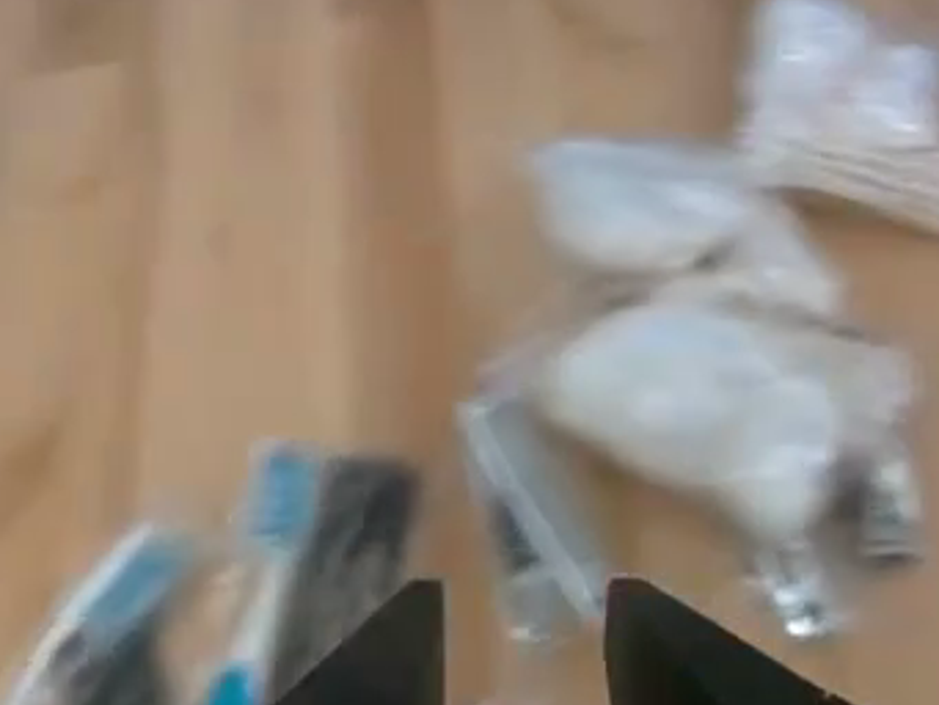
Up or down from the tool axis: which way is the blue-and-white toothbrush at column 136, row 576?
You'd move down.
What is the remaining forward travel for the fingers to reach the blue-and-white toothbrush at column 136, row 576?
5.4 inches or so.
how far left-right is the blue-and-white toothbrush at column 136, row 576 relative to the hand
Best guess: 4.1 inches to the left.
